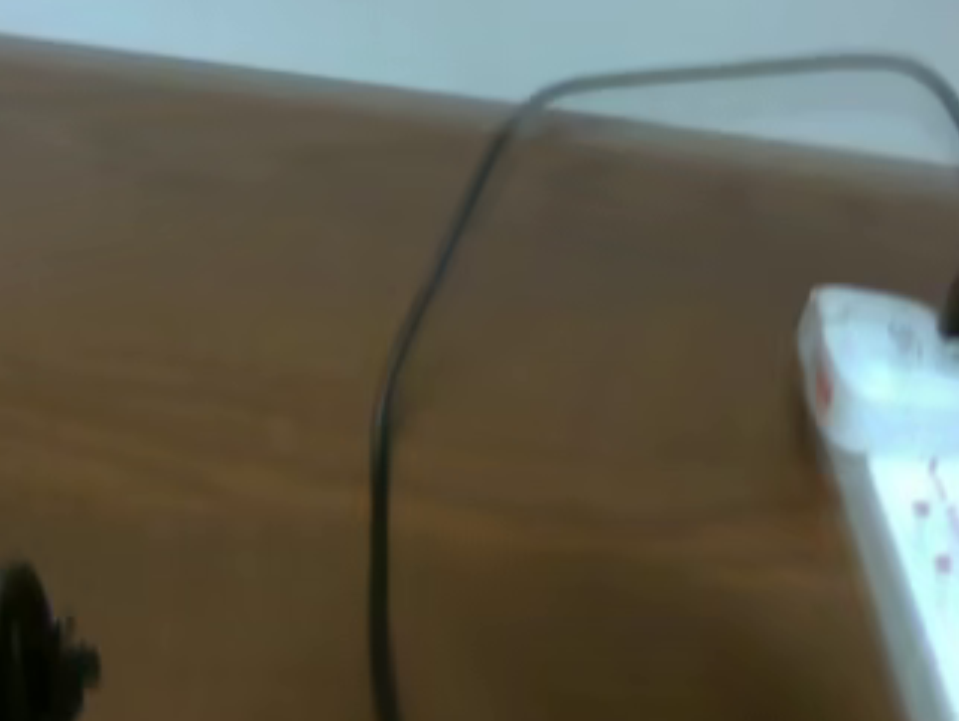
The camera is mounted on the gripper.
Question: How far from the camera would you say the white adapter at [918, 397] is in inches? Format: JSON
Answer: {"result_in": 12.2}

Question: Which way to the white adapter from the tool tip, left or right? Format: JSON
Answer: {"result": "right"}

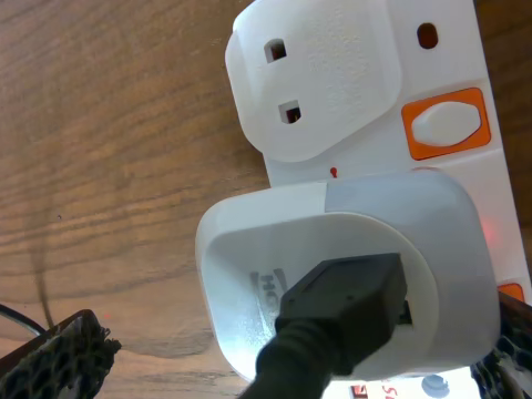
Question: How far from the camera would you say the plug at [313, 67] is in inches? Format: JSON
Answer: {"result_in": 3.9}

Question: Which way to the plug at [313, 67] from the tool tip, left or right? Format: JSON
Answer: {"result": "right"}

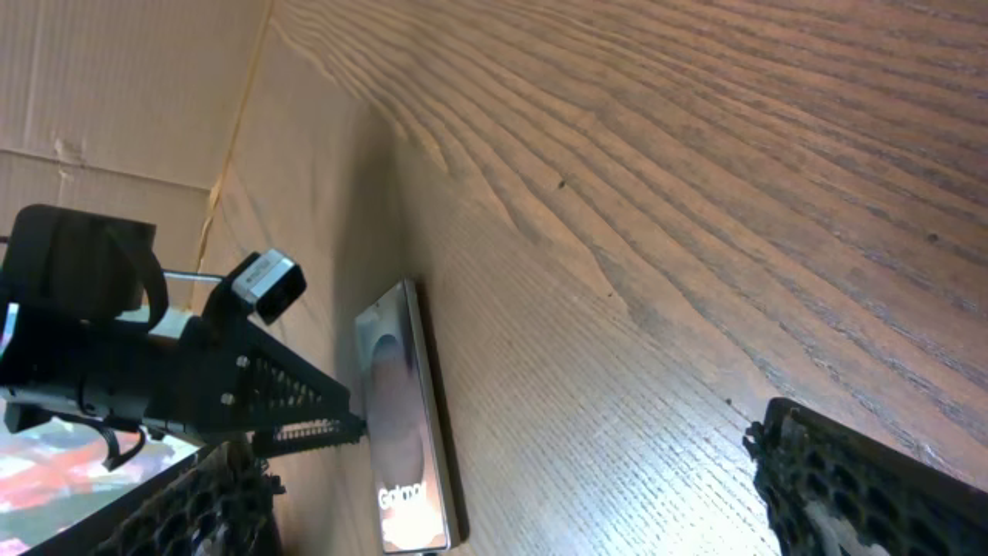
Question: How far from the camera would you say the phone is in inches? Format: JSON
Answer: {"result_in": 11.4}

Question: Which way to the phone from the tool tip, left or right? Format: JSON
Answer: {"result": "left"}

